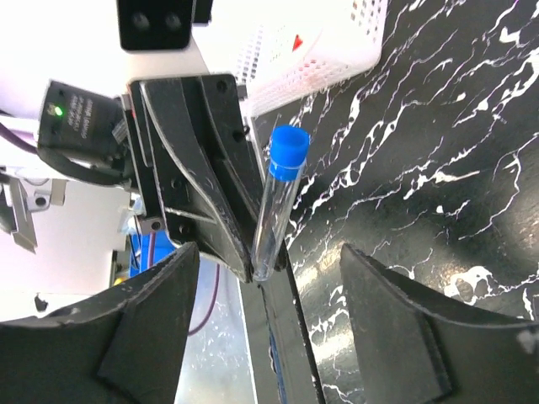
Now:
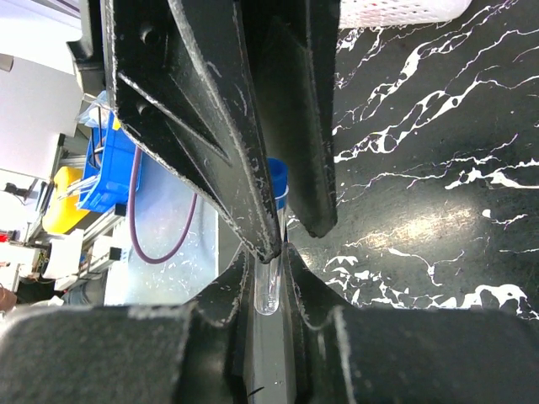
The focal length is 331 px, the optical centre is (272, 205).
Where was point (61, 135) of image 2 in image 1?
[114, 251]
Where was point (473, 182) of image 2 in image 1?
[423, 186]
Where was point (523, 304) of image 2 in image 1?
[491, 281]
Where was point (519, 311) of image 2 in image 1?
[490, 289]
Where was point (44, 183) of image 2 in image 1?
hidden
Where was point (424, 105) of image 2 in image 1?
[371, 137]
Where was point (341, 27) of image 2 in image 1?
[300, 97]
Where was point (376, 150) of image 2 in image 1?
[345, 185]
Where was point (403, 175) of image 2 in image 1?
[370, 198]
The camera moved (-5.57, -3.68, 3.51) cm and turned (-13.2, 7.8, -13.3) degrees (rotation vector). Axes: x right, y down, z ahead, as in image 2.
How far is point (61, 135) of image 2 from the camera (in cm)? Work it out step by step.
In image 1: (114, 251)
Lens distortion: small
Corrected for the turn = (114, 251) rotated by (13.2, -7.8, 13.3) degrees = (55, 129)
Disparity in x = 55 - 61 = -6 px, too small to triangulate
Estimated depth ≈ 205.9 cm
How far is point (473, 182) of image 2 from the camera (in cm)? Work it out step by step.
In image 1: (423, 186)
Lens distortion: small
Corrected for the turn = (423, 186) rotated by (13.2, -7.8, 13.3) degrees = (384, 141)
Disparity in x = 384 - 473 = -89 px
Pixels from centre = 384 - 272 = 112 px
Depth = (focal length × move right - pixels from centre × move ahead) / disparity = (331 × (-5.57) - 112 × 3.51) / (-89) = (-1843.67 - 393.12) / (-89) = -2236.79 / (-89) = 25.1 cm
